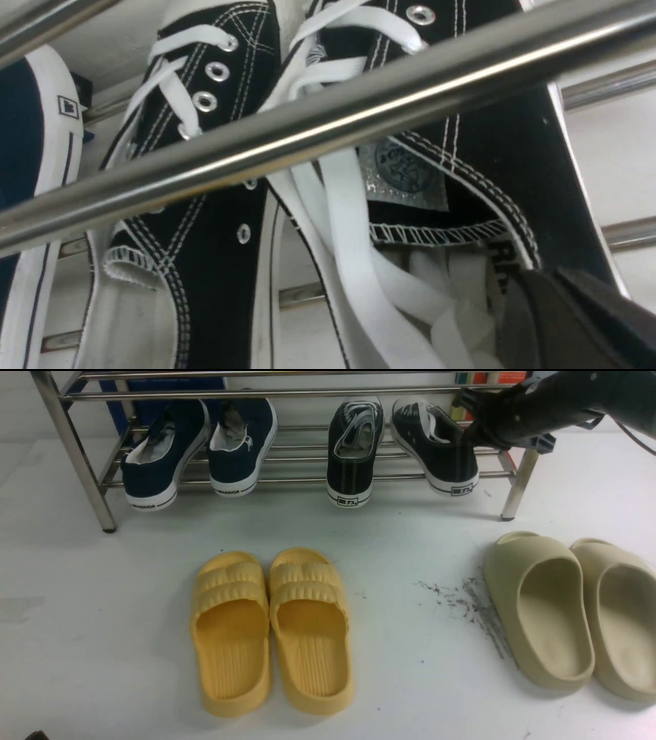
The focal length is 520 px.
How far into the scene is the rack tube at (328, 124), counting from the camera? Approximately 9.0 centimetres.
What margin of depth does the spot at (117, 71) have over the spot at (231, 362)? Roughly 27.5 centimetres.
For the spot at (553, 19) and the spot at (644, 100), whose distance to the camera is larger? Probably the spot at (644, 100).
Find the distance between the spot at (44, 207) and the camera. 11.3 centimetres, roughly.
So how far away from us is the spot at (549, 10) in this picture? Approximately 8.0 centimetres.
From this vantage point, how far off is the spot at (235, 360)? It's roughly 20.4 centimetres from the lens.
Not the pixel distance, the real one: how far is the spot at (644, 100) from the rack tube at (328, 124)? My estimate is 24.2 centimetres.
